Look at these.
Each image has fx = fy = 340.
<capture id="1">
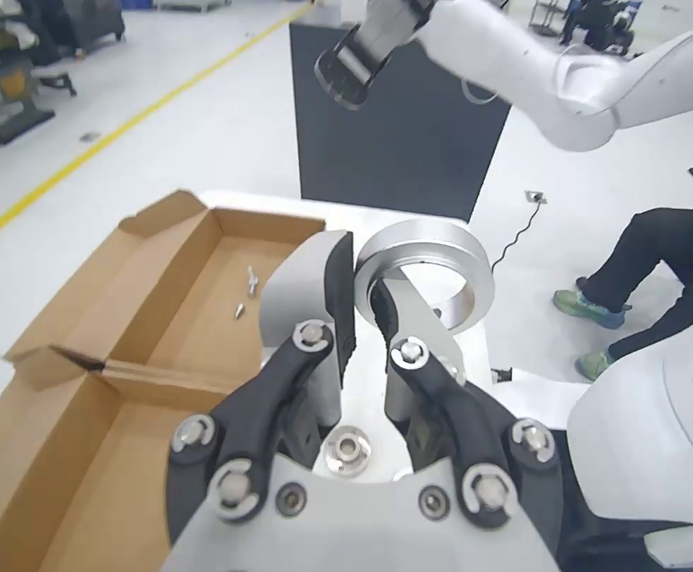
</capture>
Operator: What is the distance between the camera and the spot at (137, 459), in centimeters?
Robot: 41.0
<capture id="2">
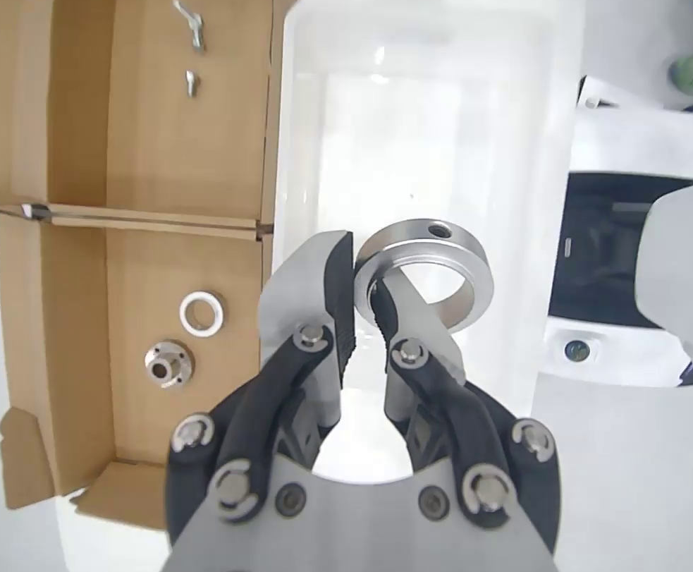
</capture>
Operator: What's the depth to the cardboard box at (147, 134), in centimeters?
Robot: 35.6
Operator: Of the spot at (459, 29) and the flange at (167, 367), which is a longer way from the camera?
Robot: flange at (167, 367)
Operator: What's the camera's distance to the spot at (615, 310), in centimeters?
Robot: 64.5
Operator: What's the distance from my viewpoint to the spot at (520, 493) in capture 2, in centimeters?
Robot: 6.6
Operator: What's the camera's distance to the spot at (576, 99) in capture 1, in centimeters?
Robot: 42.6
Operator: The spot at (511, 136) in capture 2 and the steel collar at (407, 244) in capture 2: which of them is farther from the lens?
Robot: spot at (511, 136) in capture 2
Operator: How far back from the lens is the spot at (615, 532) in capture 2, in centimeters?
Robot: 123.7
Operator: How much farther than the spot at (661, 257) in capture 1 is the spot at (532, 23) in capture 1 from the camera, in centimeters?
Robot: 398.4
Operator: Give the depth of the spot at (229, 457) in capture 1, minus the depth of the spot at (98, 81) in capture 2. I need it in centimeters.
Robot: -26.9
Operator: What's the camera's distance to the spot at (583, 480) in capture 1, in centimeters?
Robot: 43.8
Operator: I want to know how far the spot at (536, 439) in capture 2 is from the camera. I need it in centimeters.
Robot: 7.4
